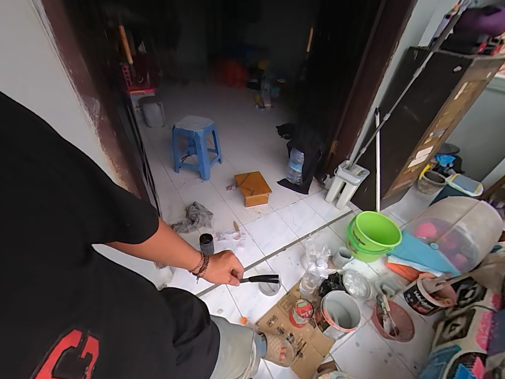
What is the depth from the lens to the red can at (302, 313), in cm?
109.1
